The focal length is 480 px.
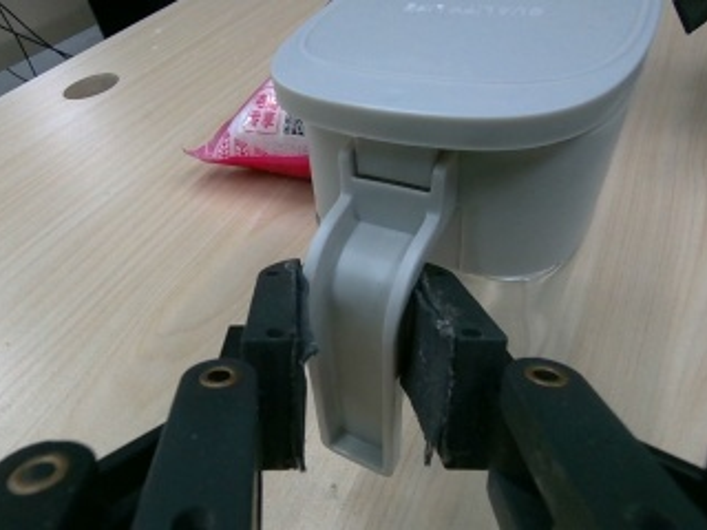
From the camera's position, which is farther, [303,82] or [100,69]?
[100,69]

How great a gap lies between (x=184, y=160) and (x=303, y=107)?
0.808 feet

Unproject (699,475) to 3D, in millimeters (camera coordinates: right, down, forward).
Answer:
(45, 28, 66)

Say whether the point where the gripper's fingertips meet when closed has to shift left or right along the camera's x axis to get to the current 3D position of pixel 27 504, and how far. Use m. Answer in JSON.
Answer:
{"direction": "left", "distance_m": 0.036}

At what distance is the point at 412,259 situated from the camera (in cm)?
8.5

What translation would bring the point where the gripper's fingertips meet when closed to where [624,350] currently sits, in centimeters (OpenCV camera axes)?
(9.7, 2.3, 6.6)

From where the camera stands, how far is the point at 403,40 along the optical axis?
3.43 inches

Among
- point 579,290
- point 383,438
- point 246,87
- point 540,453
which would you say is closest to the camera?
point 540,453

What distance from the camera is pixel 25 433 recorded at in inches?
6.68

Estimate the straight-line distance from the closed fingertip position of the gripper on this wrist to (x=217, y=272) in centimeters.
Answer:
12.7

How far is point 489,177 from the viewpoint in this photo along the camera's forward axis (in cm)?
8.2

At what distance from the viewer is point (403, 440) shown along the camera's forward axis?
161mm

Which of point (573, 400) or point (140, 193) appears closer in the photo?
point (573, 400)

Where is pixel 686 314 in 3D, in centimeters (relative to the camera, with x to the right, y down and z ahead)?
(12.4, 1.9, 18.9)

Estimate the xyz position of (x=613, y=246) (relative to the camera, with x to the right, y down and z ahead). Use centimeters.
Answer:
(11.2, -0.8, 21.7)

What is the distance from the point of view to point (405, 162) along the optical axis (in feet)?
0.27

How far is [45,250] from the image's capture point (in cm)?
24.6

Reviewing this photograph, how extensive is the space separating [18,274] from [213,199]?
0.11 metres

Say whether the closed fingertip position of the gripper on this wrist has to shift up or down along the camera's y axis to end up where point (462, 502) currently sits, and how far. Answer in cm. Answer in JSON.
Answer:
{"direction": "down", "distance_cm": 6.4}

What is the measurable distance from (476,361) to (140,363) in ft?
0.52

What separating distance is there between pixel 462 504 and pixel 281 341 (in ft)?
0.34

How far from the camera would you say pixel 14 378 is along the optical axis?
0.616ft

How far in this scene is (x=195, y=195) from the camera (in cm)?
27.0

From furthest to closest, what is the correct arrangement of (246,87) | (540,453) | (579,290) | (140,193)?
(246,87) → (140,193) → (579,290) → (540,453)

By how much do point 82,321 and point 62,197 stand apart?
115mm

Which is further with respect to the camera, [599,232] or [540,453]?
[599,232]

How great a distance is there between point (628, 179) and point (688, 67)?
0.448 feet
